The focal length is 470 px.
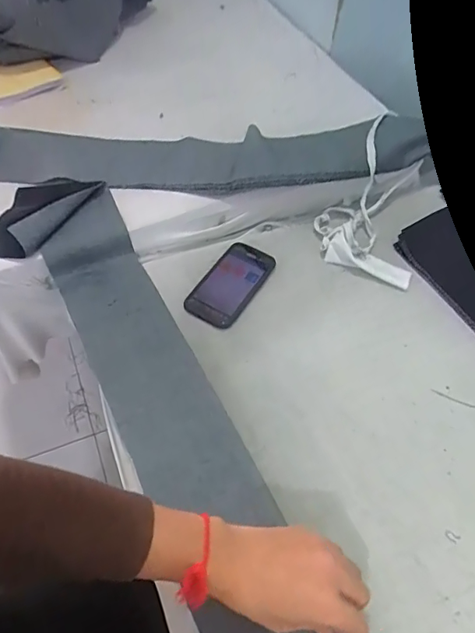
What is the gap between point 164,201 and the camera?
73.9 centimetres

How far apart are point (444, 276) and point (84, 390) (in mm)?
1159

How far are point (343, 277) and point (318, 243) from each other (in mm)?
80

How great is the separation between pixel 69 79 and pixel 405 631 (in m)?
1.08

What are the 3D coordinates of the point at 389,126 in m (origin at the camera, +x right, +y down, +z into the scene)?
(0.254, -0.318, 0.785)

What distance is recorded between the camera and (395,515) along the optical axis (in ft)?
1.71

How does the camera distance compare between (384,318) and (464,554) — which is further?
(384,318)

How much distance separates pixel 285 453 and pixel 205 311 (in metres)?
0.22

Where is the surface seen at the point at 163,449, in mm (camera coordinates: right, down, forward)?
(-87, 157, 552)

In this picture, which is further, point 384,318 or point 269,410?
point 384,318

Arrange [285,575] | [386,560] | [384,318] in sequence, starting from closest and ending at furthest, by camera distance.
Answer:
[285,575]
[386,560]
[384,318]

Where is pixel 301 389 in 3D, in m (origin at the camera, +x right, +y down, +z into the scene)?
(0.082, 0.094, 0.598)

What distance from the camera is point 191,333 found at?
64.7cm

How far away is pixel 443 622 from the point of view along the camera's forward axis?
46.3 cm

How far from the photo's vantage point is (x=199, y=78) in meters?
1.17

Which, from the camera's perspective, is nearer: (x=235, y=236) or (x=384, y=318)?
(x=384, y=318)

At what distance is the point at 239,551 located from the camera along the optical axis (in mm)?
397

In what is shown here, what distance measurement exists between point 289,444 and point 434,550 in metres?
0.19

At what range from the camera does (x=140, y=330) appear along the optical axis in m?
0.65

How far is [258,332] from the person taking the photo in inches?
25.44

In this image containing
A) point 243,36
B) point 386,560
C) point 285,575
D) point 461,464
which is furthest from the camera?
point 243,36

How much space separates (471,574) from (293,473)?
0.676 feet

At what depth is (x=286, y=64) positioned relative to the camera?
1227mm
